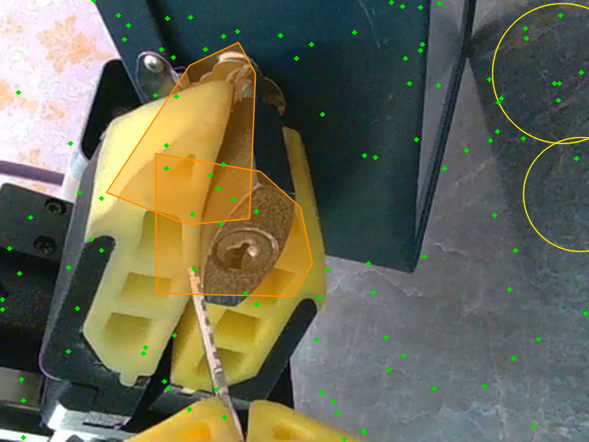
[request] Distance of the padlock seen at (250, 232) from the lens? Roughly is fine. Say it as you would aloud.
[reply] ten centimetres
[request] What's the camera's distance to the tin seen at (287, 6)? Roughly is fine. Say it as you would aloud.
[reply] eleven centimetres
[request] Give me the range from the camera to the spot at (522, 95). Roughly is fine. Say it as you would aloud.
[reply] twenty-one centimetres
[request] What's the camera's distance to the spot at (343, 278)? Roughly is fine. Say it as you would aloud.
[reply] thirty-two centimetres
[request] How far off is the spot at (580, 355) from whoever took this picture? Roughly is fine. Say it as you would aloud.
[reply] sixteen centimetres
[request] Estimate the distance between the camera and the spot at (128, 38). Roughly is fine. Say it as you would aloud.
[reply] thirteen centimetres
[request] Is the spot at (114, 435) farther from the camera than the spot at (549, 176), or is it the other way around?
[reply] the spot at (549, 176)
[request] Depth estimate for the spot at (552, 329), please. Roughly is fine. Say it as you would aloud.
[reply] seventeen centimetres
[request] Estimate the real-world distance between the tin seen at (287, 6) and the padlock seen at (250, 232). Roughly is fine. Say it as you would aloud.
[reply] four centimetres
